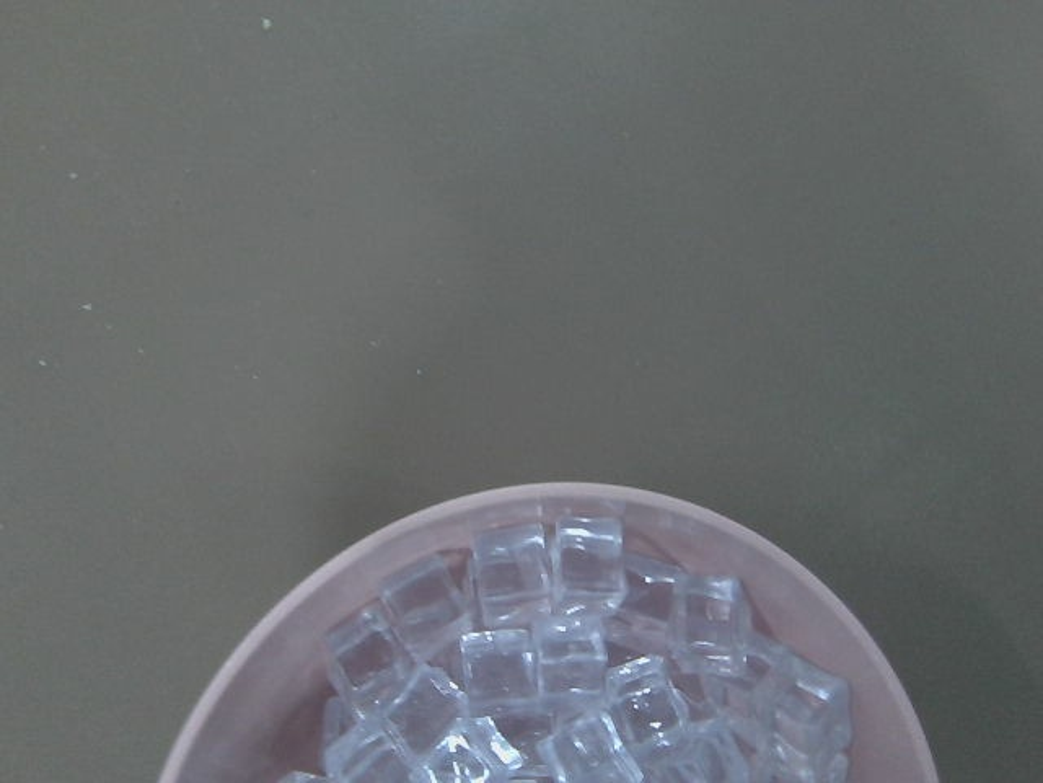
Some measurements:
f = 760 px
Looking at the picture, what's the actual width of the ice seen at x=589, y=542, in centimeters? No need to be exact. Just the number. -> 2
